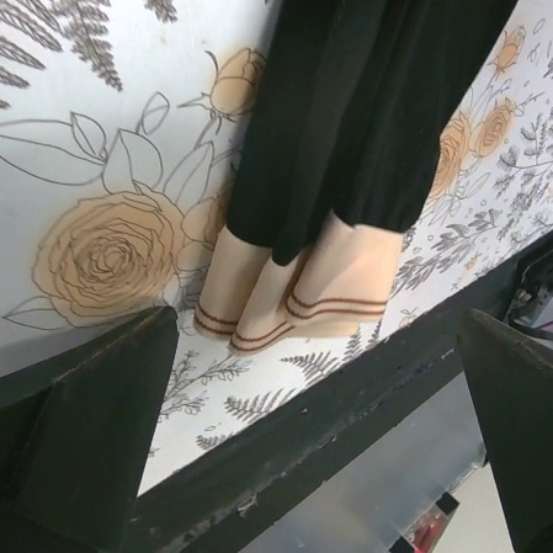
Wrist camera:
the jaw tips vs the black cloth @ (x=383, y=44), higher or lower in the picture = lower
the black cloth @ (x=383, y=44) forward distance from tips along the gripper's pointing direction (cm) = 5.0
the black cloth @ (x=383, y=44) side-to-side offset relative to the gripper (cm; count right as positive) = 1.9
